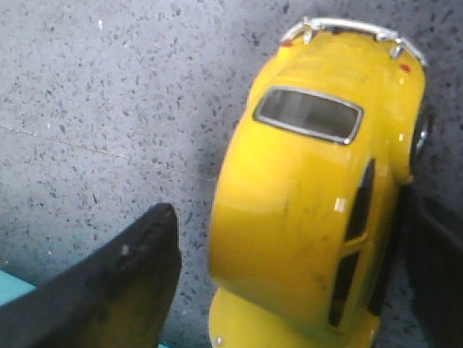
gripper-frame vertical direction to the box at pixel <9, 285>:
down
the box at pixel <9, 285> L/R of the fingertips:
left
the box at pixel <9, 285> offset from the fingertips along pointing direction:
6.9 centimetres
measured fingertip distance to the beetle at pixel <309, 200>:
2.4 centimetres
